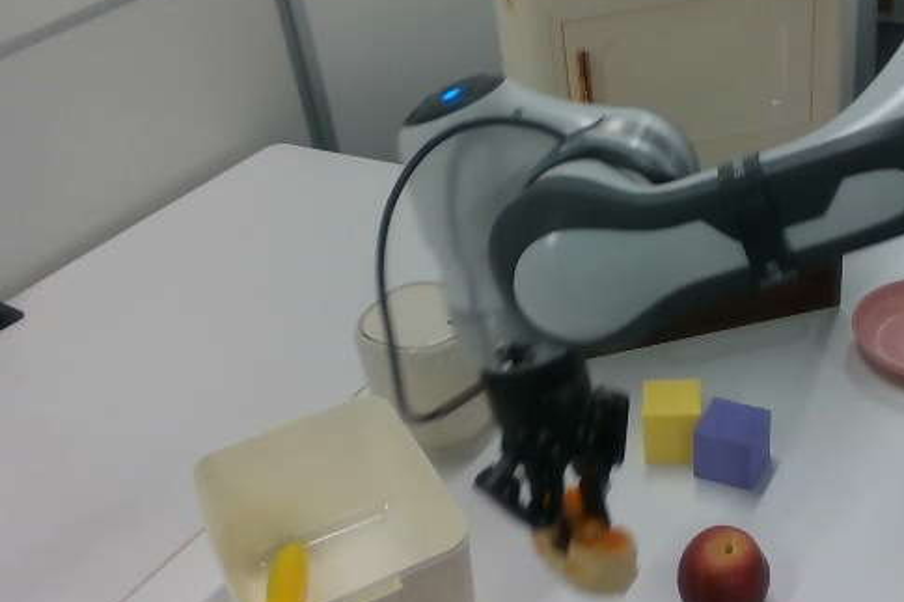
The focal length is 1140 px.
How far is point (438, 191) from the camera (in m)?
0.682
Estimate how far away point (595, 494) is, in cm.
85.1
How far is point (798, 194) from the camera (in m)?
0.565
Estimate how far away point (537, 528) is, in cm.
80.7
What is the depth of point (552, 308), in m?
0.598
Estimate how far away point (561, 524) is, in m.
0.826
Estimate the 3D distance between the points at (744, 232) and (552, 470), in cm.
29.3
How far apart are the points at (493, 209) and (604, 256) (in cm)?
12.4
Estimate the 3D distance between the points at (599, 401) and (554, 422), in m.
0.076
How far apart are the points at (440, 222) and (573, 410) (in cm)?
16.6
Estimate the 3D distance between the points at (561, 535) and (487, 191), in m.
0.289
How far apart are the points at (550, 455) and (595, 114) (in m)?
0.250
